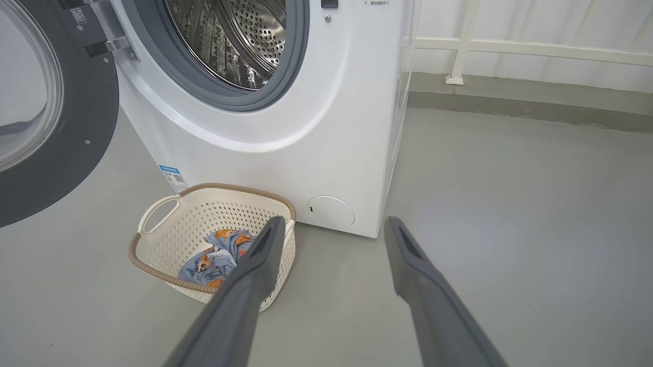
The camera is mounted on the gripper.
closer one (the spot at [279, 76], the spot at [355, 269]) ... The spot at [279, 76]
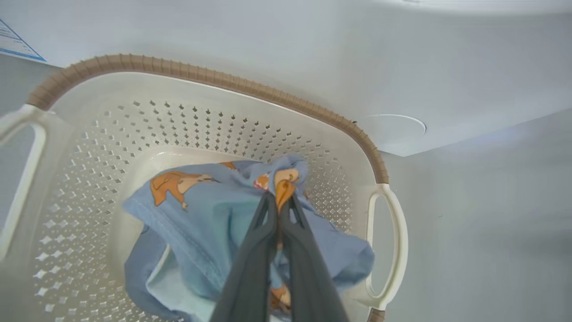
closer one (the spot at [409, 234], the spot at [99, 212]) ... The spot at [99, 212]
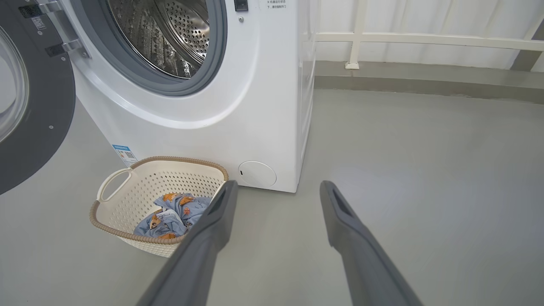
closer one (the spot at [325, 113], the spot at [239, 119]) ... The spot at [239, 119]
